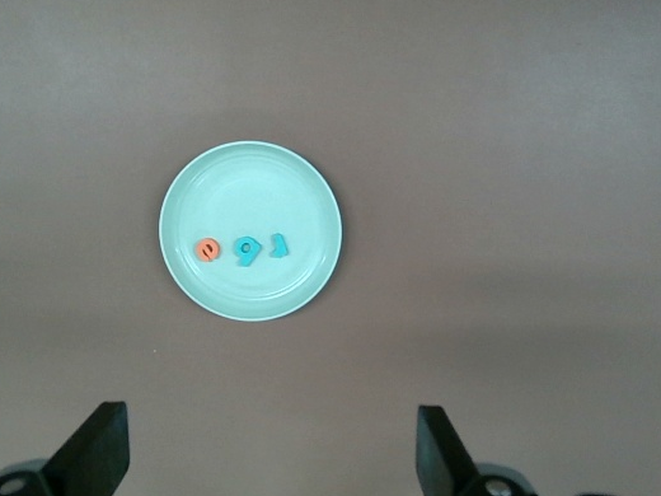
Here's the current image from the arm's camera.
* **the green plate @ (244, 185) → the spot at pixel (140, 5) length:** 21.9 cm
* **the green plate @ (244, 185) z distance from camera:** 54.3 cm
* **measured depth of the spot at pixel (329, 12):** 51.5 cm
* **range to the spot at pixel (204, 124):** 53.3 cm
* **distance between the spot at pixel (329, 12) and the spot at pixel (401, 209):** 22.6 cm
* **the spot at pixel (29, 183) or the spot at pixel (544, 475) in front:** the spot at pixel (29, 183)
* **the spot at pixel (346, 455) camera distance:** 61.4 cm
